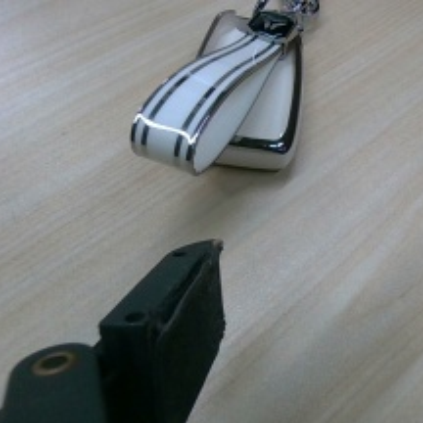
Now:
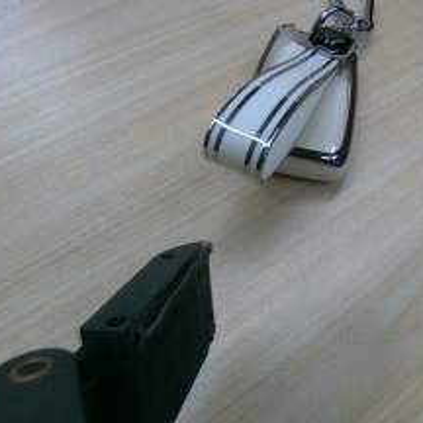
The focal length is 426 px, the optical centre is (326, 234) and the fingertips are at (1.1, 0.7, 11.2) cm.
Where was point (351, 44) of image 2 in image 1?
[293, 27]
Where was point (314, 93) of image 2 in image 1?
[247, 80]
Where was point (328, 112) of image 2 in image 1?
[272, 98]
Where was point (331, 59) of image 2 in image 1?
[272, 44]
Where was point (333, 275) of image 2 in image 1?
[285, 264]
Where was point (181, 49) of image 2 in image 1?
[119, 46]
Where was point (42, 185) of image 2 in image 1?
out of view
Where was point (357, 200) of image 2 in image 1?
[307, 187]
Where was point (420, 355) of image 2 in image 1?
[376, 339]
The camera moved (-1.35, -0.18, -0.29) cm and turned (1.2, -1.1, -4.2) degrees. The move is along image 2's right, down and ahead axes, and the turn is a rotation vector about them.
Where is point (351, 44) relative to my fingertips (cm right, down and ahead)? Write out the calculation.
In image 1: (293, 27)
Lens distortion: small
With the camera's turn undone = (293, 27) rotated by (-1.2, 1.1, 4.2) degrees = (316, 37)
Shift in x = 316 − 351 = -35 px
Pixels from centre = 316 − 326 = -10 px
Depth = (focal length × move right − pixels from centre × move ahead) ÷ shift = (426 × (-1.35) − (-10) × (-0.29)) ÷ (-35) = (-575.1 − 2.9) ÷ (-35) = -578 ÷ (-35) = 16.5 cm
Right of the camera = (x − centre x) × depth ÷ focal length = (351 − 326) × 16.5 ÷ 426 = 1.0 cm
Down from the camera = (y − centre y) × depth ÷ focal length = (44 − 234) × 16.5 ÷ 426 = -7.4 cm
Offset = (right, down, depth) − fingertips = (1.0, -7.4, 16.5) − (1.1, 0.7, 11.2) = (-0.1, -8.1, 5.3) cm
Would closing now pinch that exact spot? no
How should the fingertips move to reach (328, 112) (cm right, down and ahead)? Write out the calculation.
In image 1: (272, 98)
Lens distortion: small
With the camera's turn undone = (272, 98) rotated by (-1.2, 1.1, 4.2) degrees = (290, 105)
Shift in x = 290 − 328 = -38 px
Pixels from centre = 290 − 326 = -36 px
Depth = (focal length × move right − pixels from centre × move ahead) ÷ shift = (426 × (-1.35) − (-36) × (-0.29)) ÷ (-38) = (-575.1 − 10.44) ÷ (-38) = -585.54 ÷ (-38) = 15.4 cm
Right of the camera = (x − centre x) × depth ÷ focal length = (328 − 326) × 15.4 ÷ 426 = 0.1 cm
Down from the camera = (y − centre y) × depth ÷ focal length = (112 − 234) × 15.4 ÷ 426 = -4.4 cm
Offset = (right, down, depth) − fingertips = (0.1, -4.4, 15.4) − (1.1, 0.7, 11.2) = (-1.0, -5.1, 4.2) cm
Would closing now pinch that exact spot? no
